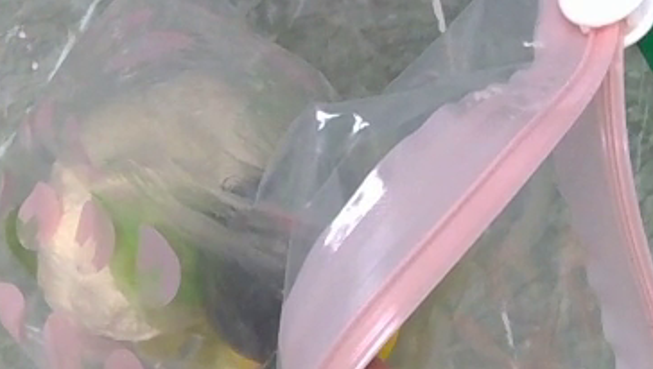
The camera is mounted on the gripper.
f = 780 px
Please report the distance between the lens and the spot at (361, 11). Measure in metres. 0.397 metres
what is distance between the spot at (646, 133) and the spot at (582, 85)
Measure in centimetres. 30.9 centimetres
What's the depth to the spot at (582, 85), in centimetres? 12.3 centimetres
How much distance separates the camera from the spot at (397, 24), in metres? 0.398 metres
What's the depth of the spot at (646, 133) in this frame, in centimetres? 40.4 centimetres
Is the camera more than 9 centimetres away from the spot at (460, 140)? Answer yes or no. yes
